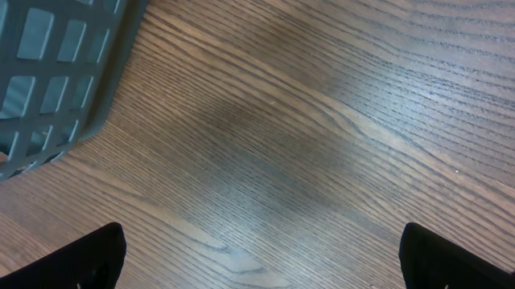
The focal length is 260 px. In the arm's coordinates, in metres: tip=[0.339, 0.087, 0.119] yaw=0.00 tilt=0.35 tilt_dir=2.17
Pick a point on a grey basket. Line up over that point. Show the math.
Grey basket: pixel (70, 99)
Spot straight below the gripper: (288, 161)
Gap right in the image: about -0.143 m
Gap up in the image: about 0.048 m
Image right, in the arm's axes = (cos(yaw), sin(yaw)) = (cos(0.00), sin(0.00)) = (1.000, 0.000)
Image up, in the arm's axes = (-sin(yaw), cos(yaw)) = (0.000, 1.000)
Move = gap right * image right + gap up * image up = -0.143 * (1.000, 0.000) + 0.048 * (0.000, 1.000) = (-0.143, 0.048) m
Target = tip + move = (0.339, 0.087) + (-0.143, 0.048) = (0.196, 0.135) m
Distance to move = sqrt((-0.143)^2 + 0.048^2) = 0.151 m
Lined up before moving (within 0.02 m)? 0.151 >= 0.02, so no
